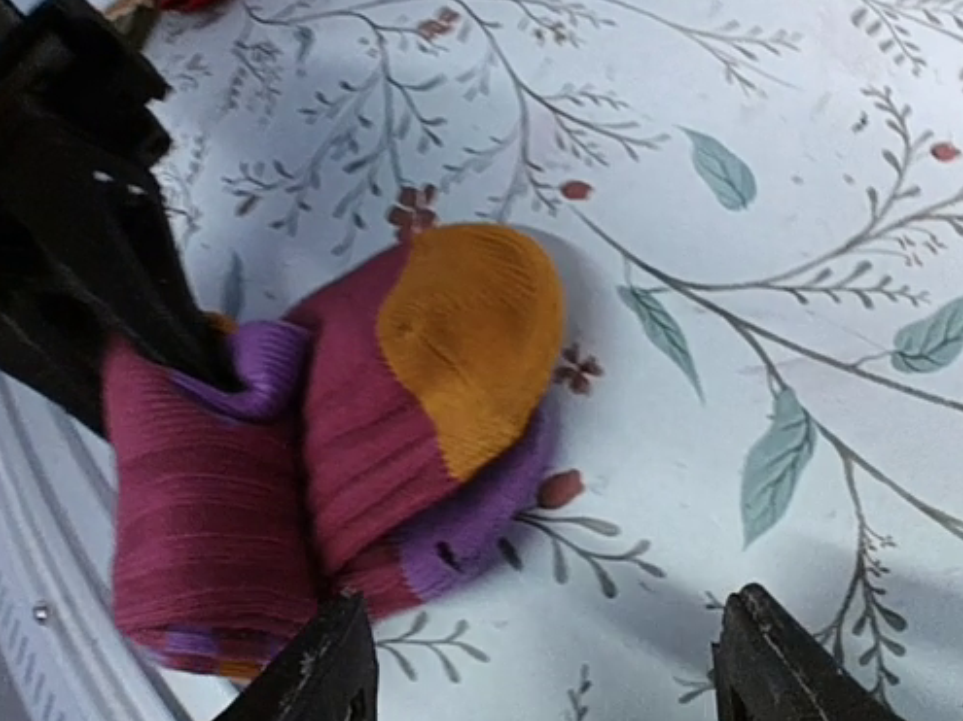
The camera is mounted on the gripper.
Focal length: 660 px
What is the projected distance from the fingertips to the sock at (438, 337) along the approach direction in inches? No need to be exact.
Answer: 2 in
In the photo, does the sock at (438, 337) appear to the left of the hand?
1: No
2: Yes
Answer: 2
